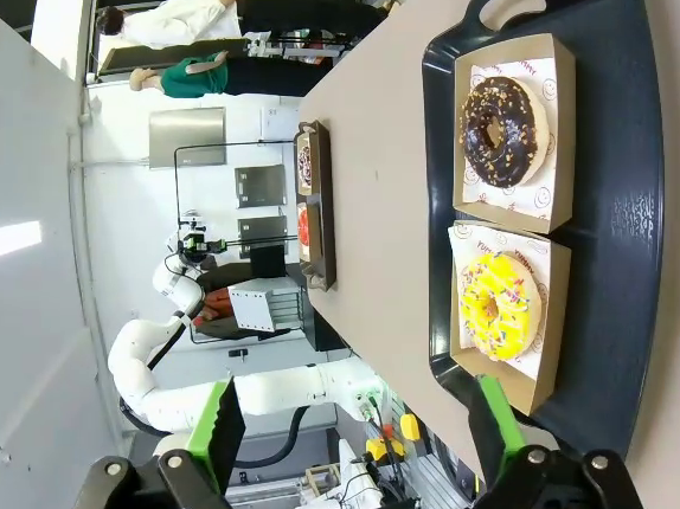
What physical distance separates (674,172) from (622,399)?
16.4 centimetres

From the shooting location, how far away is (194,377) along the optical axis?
4.50 meters

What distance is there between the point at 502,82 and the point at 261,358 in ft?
15.37

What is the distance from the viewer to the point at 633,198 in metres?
0.24

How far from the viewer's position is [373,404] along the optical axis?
3.599 ft

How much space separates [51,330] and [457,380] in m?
3.62

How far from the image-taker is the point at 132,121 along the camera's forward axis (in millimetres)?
4189

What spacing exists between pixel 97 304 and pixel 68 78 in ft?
8.12

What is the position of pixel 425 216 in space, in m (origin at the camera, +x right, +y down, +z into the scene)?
(0.109, -0.049, 0.535)

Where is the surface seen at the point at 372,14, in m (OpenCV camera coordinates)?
(0.197, -1.494, 2.381)

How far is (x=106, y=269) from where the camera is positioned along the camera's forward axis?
4253 millimetres

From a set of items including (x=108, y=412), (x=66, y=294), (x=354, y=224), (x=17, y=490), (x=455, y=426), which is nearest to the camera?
(x=455, y=426)

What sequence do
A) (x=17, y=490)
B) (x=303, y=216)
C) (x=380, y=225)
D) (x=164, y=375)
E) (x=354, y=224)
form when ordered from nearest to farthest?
(x=380, y=225) < (x=354, y=224) < (x=303, y=216) < (x=17, y=490) < (x=164, y=375)

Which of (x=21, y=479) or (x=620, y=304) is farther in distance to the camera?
(x=21, y=479)

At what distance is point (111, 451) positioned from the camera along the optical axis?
376.7 cm

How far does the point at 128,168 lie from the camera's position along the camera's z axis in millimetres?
4236

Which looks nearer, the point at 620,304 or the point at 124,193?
the point at 620,304

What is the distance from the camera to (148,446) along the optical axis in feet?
14.32

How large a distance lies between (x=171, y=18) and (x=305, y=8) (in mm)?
776

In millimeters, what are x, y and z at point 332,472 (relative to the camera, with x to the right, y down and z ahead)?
(-83, 2196, 3936)

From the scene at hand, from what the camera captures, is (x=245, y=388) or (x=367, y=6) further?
(x=367, y=6)

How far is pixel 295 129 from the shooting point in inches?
182.07

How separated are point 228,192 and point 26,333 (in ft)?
8.70
